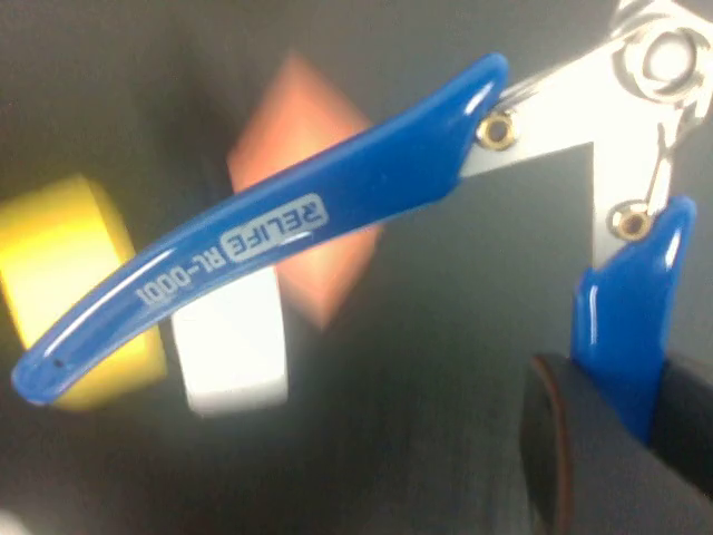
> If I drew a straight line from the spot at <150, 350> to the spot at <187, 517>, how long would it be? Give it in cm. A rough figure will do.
6 cm.
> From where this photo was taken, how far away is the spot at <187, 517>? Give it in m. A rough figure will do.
0.23 m.
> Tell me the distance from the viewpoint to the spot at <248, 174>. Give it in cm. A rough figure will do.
27 cm.
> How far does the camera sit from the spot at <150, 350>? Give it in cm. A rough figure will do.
23 cm.
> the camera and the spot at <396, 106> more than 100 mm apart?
Yes.
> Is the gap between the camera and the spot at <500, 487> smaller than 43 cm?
Yes.
